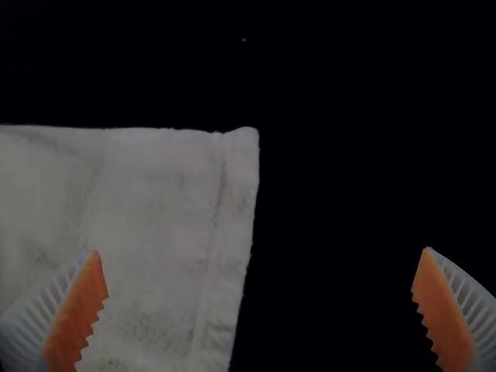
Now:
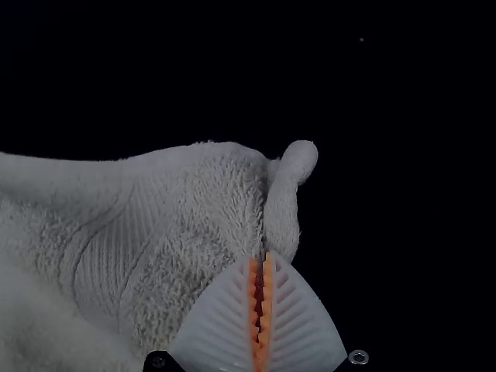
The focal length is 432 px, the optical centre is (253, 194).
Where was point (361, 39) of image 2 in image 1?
[243, 41]
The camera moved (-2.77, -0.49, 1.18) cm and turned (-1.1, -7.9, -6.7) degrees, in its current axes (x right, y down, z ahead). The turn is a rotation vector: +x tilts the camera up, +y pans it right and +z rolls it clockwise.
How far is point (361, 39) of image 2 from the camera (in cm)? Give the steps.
Match in image 1: (243, 41)
Lens distortion: too large to triangulate
Depth ≈ 25.5 cm
